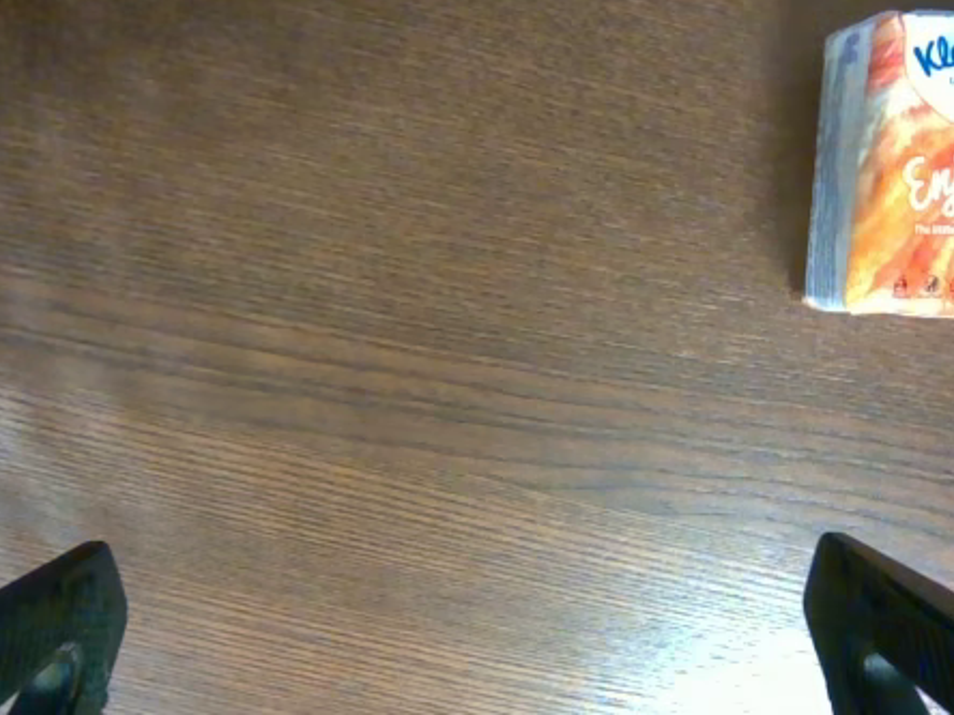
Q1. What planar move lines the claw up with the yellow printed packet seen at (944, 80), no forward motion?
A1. 4.6 in right; 2.1 in up

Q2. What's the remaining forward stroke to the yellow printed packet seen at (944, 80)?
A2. approx. 4.2 in

